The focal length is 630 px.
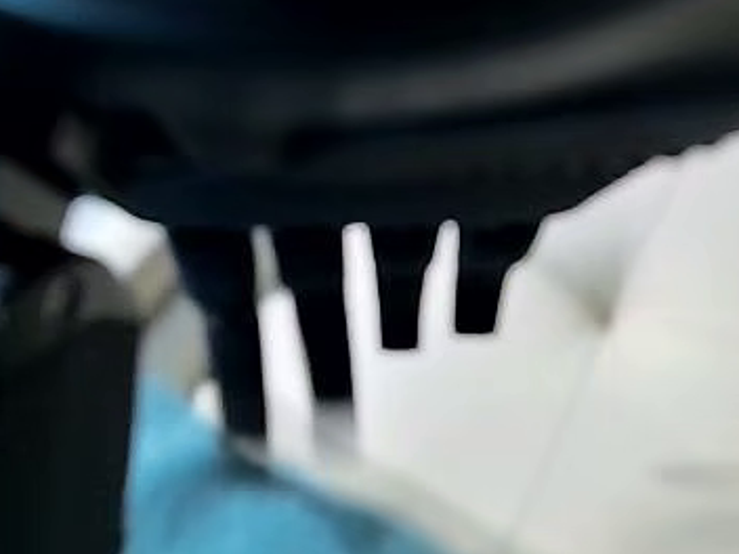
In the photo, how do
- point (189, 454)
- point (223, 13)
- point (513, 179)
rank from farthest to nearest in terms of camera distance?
1. point (189, 454)
2. point (513, 179)
3. point (223, 13)

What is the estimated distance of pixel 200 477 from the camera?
0.119 metres

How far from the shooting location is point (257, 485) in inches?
4.71

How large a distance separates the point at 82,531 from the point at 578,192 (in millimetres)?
71

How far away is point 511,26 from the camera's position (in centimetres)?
5.1

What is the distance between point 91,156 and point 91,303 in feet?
0.047

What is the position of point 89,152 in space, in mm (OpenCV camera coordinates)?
(-27, -12, 64)

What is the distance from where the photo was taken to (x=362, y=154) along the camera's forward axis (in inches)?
2.57

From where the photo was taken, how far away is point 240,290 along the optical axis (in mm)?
119

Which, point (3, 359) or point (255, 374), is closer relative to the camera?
point (3, 359)

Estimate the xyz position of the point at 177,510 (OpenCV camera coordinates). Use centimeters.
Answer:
(-3.5, 4.3, 11.4)

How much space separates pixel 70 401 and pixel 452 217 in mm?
48

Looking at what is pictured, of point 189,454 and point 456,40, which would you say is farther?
point 189,454

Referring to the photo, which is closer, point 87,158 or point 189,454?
point 87,158

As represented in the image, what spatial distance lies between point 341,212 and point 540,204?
2.4 cm

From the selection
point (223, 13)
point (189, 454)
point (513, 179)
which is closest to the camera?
point (223, 13)

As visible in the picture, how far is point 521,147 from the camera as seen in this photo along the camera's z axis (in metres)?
0.064

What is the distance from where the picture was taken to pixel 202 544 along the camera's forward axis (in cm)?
11.1

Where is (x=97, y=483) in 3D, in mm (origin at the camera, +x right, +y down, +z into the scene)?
(-31, 24, 72)

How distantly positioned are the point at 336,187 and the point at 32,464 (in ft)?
0.138

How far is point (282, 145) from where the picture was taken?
64 mm

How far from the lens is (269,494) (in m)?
0.119
